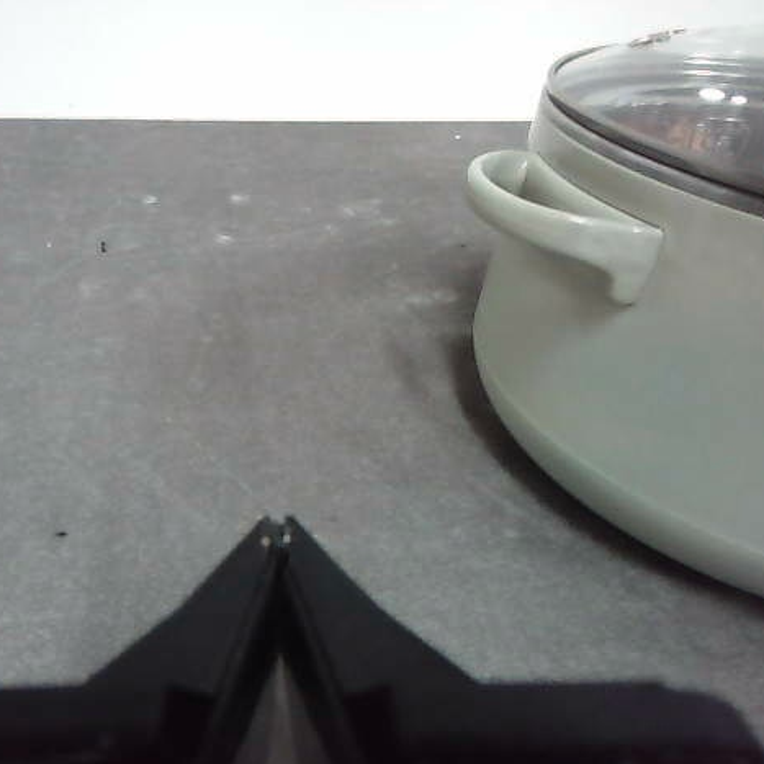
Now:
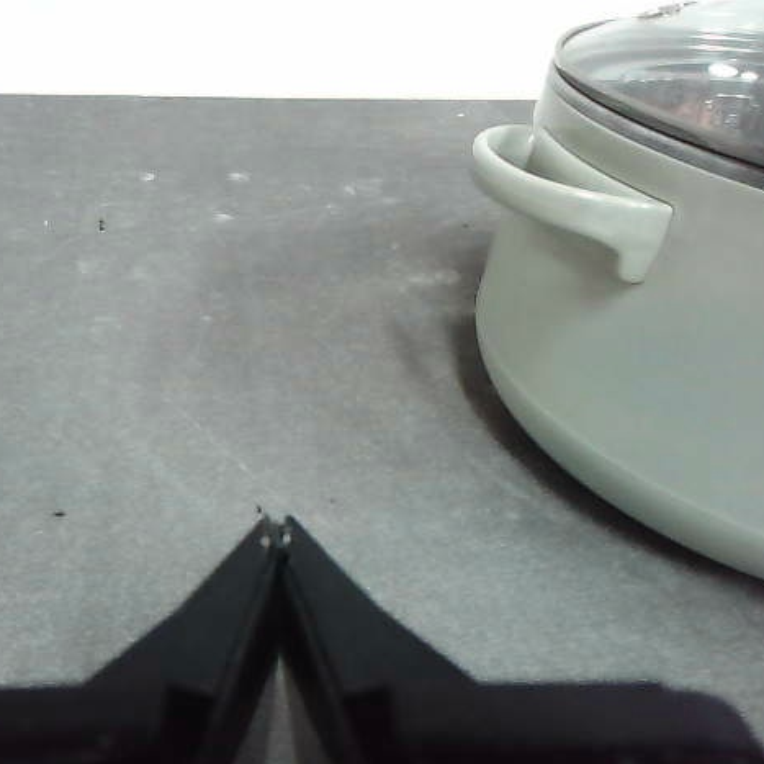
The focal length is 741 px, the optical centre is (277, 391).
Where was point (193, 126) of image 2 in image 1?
[194, 150]
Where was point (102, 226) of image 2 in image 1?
[104, 248]
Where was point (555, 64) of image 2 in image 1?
[547, 90]
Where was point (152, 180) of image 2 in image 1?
[154, 203]
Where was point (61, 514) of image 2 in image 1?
[63, 534]
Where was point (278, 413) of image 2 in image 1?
[279, 432]
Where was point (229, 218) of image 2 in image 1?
[230, 240]
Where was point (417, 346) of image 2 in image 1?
[416, 365]
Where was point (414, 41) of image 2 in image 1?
[411, 65]
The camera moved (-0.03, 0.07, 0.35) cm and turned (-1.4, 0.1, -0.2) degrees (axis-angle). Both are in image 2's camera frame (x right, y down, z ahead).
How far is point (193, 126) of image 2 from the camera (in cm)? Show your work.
In image 1: (194, 150)
Lens distortion: small
Corrected for the turn = (194, 150) rotated by (1.4, -0.1, 0.2) degrees = (193, 129)
Parallax in y = 129 - 126 = 3 px, too small to triangulate
Depth by eye ≈ 62.3 cm
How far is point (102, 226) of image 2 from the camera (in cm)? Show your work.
In image 1: (104, 248)
Lens distortion: small
Corrected for the turn = (104, 248) rotated by (1.4, -0.1, 0.2) degrees = (102, 228)
Parallax in y = 228 - 226 = 2 px, too small to triangulate
Depth by eye ≈ 46.3 cm
